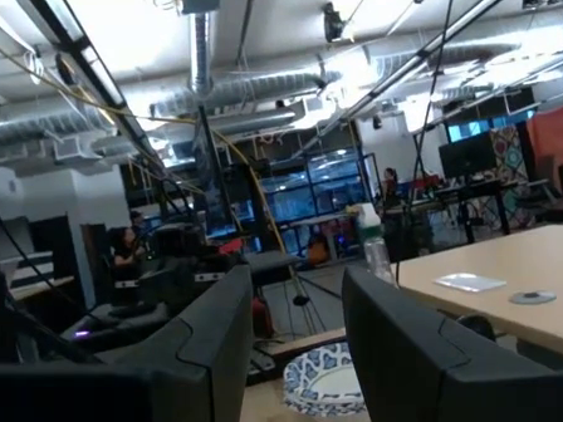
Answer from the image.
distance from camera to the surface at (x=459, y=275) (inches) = 41.6
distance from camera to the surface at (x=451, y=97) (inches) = 230.2
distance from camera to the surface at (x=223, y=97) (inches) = 183.5
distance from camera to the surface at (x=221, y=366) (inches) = 2.7
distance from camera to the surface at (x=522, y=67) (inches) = 231.2
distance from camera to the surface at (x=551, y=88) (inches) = 228.5
